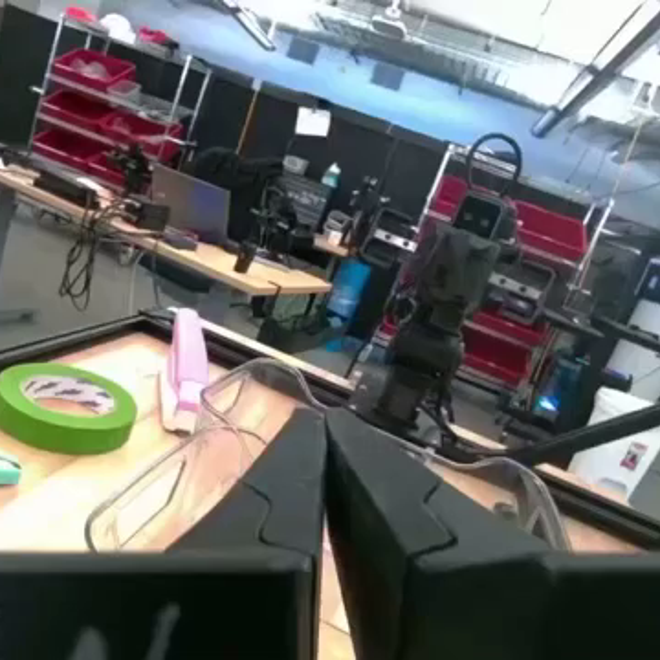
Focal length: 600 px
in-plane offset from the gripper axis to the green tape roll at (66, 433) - Left: 0.174 m; down: 0.177 m.
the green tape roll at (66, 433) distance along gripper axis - 0.317 m.
